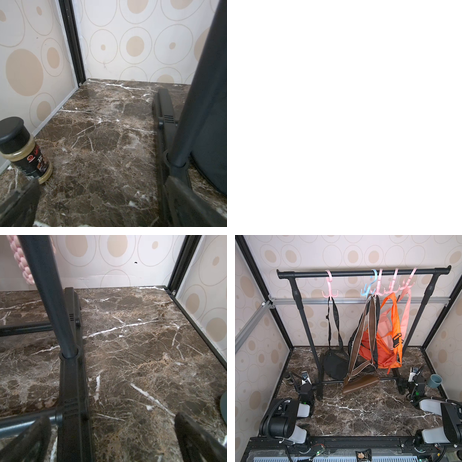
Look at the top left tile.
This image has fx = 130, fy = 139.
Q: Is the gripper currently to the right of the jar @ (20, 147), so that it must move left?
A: Yep
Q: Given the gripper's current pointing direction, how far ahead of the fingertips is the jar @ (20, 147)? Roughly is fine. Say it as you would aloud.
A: Sixty-two millimetres
